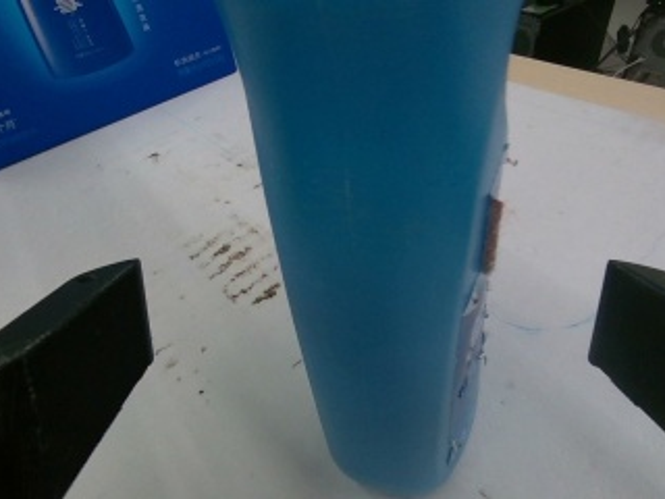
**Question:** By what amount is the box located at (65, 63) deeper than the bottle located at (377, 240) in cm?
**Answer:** 26.6

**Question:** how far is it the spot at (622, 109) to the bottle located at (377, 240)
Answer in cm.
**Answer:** 34.5

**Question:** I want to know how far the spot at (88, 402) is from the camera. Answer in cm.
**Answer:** 7.2

